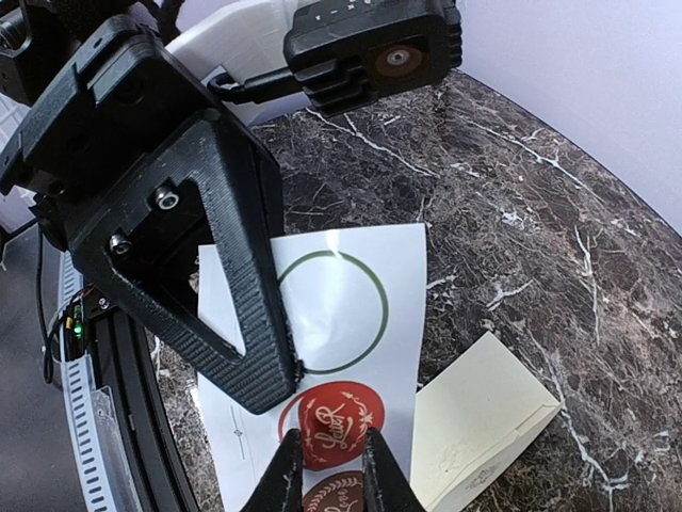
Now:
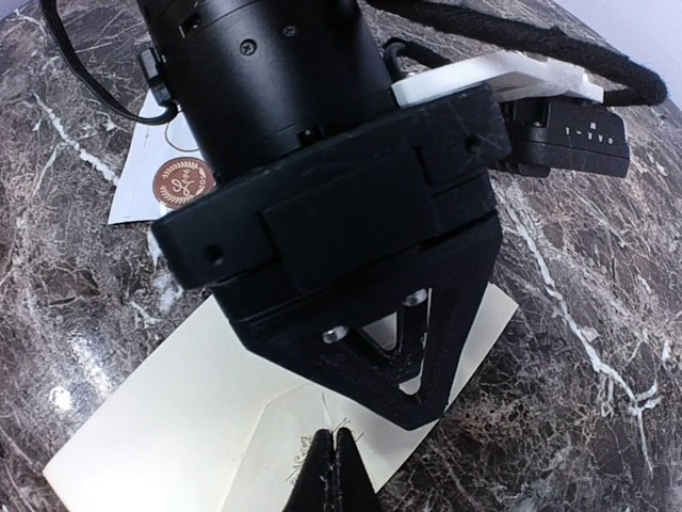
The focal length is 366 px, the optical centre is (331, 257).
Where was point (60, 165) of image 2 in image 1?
hidden
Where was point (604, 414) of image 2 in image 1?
[584, 485]
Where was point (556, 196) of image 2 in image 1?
[581, 359]
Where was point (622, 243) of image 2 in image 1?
[621, 388]
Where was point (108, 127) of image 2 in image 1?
hidden
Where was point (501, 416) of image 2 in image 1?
[523, 472]
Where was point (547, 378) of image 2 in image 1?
[552, 458]
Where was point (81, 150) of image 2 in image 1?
hidden
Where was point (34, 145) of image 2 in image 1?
hidden
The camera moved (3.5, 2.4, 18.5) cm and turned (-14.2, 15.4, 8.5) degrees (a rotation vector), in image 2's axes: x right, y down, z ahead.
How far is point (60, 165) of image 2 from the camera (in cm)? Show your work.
Match in image 1: hidden, so can't triangulate
Depth by eye ≈ 17.8 cm
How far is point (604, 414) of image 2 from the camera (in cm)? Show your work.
Match in image 1: (584, 485)
Lens distortion: too large to triangulate
Depth by eye ≈ 14.3 cm
